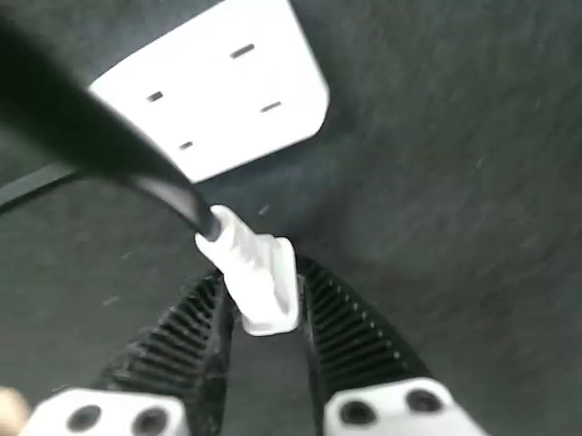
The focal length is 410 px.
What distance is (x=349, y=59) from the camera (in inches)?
3.94

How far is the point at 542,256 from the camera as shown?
0.123 m

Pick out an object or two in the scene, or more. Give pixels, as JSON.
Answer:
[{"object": "small white two-prong plug", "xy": [256, 263]}, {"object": "white outlet strip", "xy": [219, 91]}]

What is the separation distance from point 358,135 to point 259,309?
53mm

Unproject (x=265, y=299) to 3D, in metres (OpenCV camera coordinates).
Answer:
(-0.005, 0.023, 0.108)

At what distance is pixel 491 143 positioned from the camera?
0.354 feet

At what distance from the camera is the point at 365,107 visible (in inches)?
4.14

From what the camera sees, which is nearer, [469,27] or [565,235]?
[469,27]

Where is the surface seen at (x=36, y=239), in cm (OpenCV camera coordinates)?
(-7.7, 0.9, 12.9)

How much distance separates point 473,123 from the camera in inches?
4.16

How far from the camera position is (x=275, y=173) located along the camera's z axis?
0.376 feet

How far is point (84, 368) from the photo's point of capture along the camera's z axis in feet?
0.507

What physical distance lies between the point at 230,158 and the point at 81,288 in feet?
0.252

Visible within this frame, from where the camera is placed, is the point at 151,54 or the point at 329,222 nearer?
the point at 151,54

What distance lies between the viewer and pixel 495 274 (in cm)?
12.6

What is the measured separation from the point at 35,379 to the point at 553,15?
0.202m

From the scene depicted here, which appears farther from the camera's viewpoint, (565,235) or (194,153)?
(565,235)

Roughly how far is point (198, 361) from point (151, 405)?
1.6 cm
